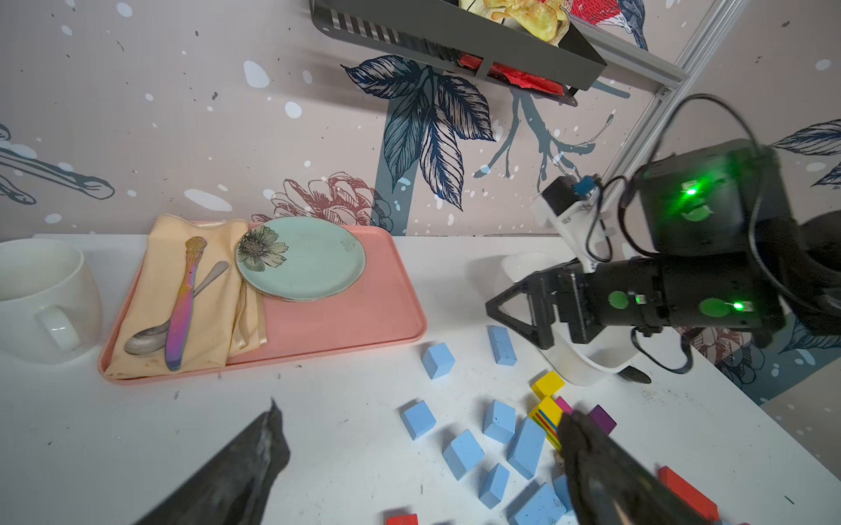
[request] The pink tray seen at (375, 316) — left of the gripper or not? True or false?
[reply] True.
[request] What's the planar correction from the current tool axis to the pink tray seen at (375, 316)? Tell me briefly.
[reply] Move 2.6 in left and 7.7 in down.
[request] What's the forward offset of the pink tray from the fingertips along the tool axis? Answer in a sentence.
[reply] Ignoring sideways offset, the pink tray is ahead of the fingertips along the tool axis by 12.1 in.
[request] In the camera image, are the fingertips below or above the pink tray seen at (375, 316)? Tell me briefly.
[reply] The fingertips appear below the pink tray seen at (375, 316) in the camera image.
